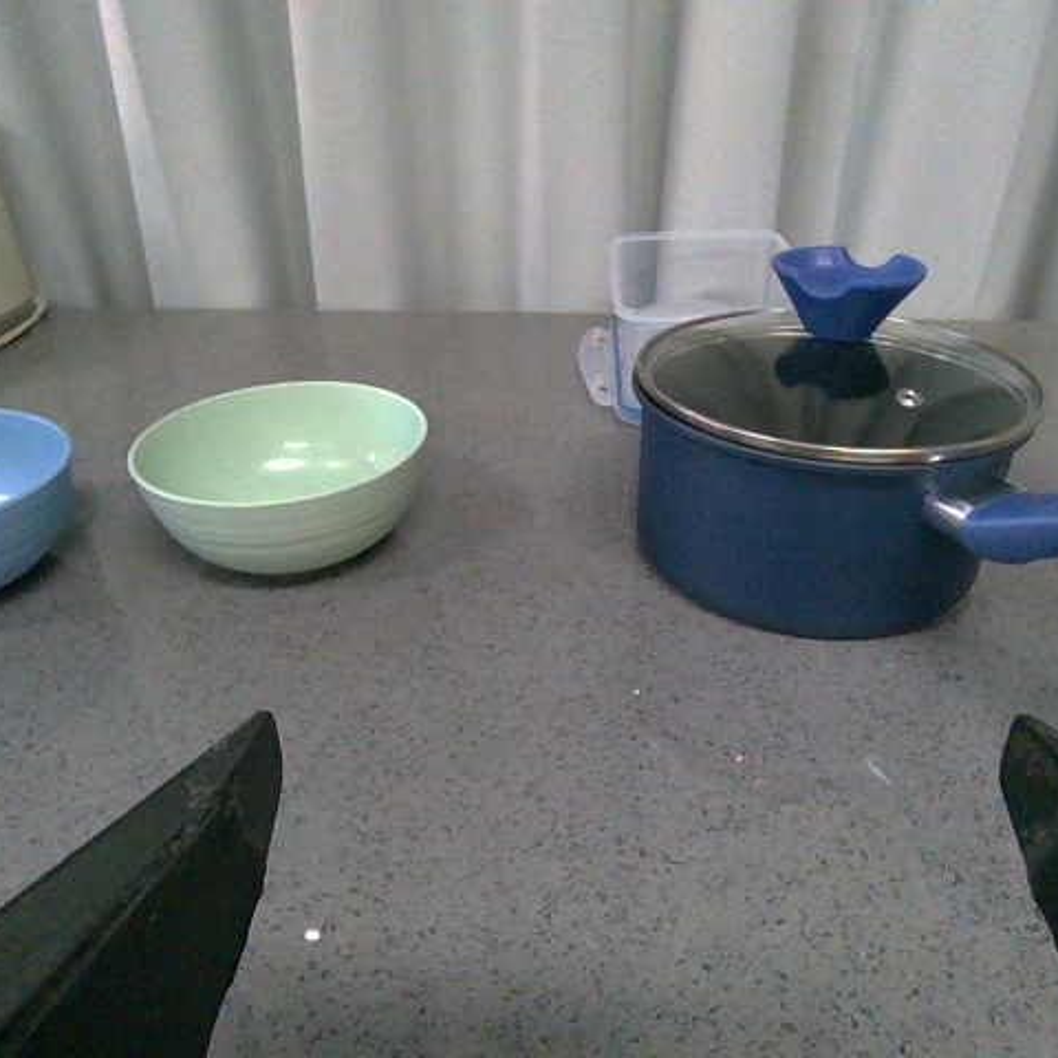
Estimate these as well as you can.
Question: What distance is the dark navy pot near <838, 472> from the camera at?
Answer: around 31.6 cm

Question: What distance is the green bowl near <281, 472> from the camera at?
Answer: around 46.7 cm

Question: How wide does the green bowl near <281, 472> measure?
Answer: around 11.5 cm

